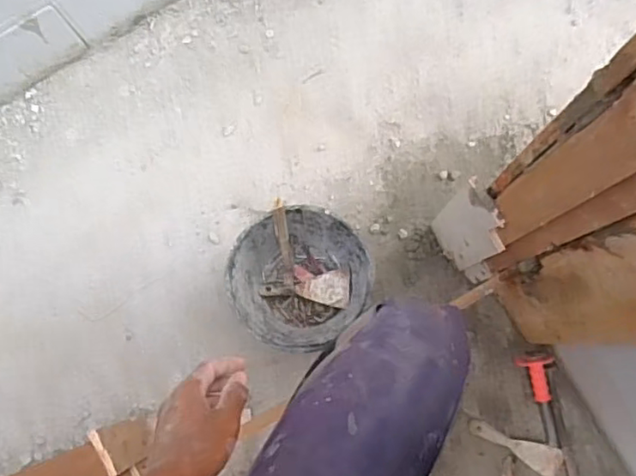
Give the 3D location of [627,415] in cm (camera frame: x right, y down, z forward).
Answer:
(56.3, 32.5, 109.7)

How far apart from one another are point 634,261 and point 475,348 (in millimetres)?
622

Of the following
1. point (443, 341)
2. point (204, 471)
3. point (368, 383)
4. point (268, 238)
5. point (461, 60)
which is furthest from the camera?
point (461, 60)

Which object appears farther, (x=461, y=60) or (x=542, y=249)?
(x=461, y=60)

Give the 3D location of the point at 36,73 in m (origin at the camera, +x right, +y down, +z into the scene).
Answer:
(-0.640, -0.372, 1.378)

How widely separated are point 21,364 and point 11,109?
1.954 ft

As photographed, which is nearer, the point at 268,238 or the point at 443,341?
the point at 443,341

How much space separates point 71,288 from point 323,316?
0.591 meters

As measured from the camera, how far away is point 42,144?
1.407 meters

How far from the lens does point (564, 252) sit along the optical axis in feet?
2.860

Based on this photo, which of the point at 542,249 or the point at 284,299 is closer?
the point at 542,249

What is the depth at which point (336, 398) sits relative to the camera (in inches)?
21.25

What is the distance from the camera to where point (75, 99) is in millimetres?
1416

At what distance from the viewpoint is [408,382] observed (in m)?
0.538

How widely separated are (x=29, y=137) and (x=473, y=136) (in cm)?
102.1

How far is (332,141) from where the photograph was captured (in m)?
1.400

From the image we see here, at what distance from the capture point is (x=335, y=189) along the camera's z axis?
1378 millimetres

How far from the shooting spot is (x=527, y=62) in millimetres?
1406

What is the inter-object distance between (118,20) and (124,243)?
0.499 m

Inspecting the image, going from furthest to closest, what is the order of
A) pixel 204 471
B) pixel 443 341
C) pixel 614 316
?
1. pixel 614 316
2. pixel 443 341
3. pixel 204 471

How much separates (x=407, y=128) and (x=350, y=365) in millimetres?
924

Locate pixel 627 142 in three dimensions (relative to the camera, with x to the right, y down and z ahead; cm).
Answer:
(28.4, -8.6, 57.0)

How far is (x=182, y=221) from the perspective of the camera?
54.20 inches
